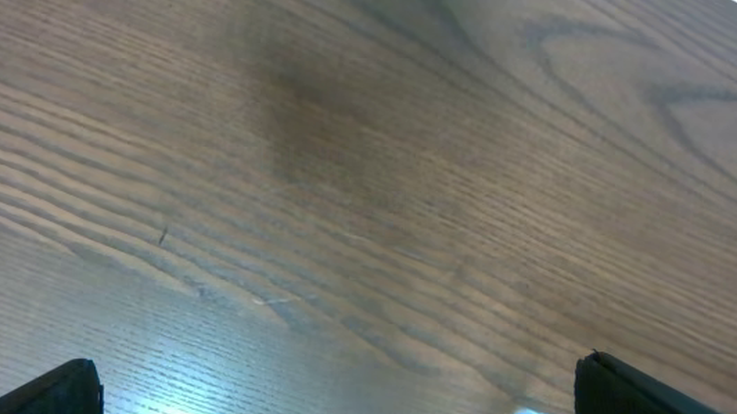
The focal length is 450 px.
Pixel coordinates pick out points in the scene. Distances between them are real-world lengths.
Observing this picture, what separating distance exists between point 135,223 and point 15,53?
124 millimetres

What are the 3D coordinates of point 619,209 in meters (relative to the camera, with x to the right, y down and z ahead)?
(0.188, 0.002, 0.341)

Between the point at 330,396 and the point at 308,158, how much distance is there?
0.156 m

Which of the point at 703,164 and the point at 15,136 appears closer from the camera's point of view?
the point at 15,136

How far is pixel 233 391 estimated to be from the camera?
0.902ft

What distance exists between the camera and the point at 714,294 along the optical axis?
353mm

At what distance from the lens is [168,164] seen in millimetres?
277

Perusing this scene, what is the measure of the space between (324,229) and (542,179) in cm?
16.2

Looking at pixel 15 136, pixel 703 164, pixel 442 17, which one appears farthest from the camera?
pixel 703 164

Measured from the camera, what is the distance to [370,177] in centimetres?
30.3

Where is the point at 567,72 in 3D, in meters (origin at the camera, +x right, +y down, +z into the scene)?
(0.147, -0.100, 0.341)

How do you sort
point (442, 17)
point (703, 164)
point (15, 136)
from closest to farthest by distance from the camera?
point (15, 136) → point (442, 17) → point (703, 164)

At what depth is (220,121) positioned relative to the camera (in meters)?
0.285

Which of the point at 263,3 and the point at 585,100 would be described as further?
the point at 585,100

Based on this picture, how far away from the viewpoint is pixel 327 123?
30.0 centimetres

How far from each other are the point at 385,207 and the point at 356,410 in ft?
0.443

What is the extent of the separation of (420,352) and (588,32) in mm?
268

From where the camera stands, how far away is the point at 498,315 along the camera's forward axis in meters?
0.315

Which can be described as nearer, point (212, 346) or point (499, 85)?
point (212, 346)

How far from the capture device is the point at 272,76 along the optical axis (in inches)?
11.59

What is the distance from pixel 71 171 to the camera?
10.42 inches

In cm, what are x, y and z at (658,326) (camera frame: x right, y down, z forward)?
(21.8, 9.0, 34.1)

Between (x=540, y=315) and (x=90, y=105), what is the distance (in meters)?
0.328
